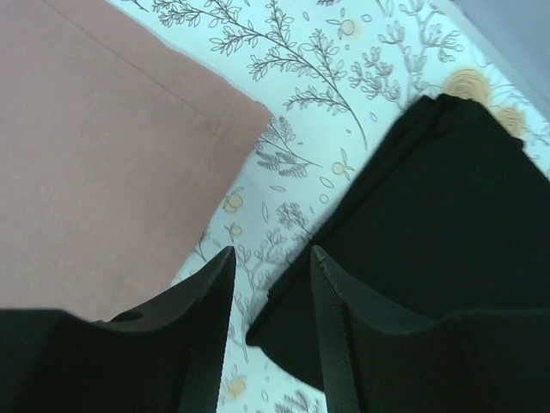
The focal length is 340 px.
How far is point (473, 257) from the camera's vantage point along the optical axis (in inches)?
9.70

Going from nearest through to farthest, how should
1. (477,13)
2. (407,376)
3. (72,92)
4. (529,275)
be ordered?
(407,376), (72,92), (477,13), (529,275)

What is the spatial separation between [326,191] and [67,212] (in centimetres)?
16.8

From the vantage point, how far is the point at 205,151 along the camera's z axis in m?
0.22

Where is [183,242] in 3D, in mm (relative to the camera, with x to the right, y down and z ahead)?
(-61, 21, 226)

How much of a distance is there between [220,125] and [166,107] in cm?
3.4

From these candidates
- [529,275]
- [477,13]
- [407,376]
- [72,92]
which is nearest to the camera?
[407,376]

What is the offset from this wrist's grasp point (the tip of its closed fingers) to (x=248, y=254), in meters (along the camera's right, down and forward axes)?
(-0.017, 0.011, 0.085)

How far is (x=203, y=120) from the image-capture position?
21.2cm

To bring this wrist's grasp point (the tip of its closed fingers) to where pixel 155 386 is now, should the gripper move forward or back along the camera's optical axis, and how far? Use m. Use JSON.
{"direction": "back", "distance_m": 0.091}

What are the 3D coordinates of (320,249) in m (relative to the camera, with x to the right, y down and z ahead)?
(0.019, 0.017, 0.141)

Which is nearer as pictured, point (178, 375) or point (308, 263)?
point (178, 375)

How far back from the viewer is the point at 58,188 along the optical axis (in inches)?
8.17

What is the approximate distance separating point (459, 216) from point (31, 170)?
0.928 feet

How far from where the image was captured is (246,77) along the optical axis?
0.692 ft

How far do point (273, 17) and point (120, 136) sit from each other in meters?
0.12

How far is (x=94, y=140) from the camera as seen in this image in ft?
0.67

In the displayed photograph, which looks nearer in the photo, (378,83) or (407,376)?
(407,376)

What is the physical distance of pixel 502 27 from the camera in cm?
22.3

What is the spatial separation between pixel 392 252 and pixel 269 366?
125 mm

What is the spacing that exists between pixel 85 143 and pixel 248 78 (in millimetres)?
108

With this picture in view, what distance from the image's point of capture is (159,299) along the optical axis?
8.7 centimetres

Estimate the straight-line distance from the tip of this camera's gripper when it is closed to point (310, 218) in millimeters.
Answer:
91

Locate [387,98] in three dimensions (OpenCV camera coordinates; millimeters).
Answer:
(75, -75, 227)

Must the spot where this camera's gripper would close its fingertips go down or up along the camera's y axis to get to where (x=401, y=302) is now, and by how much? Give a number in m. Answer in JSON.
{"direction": "down", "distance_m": 0.047}

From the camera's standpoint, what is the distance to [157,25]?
19.8 cm
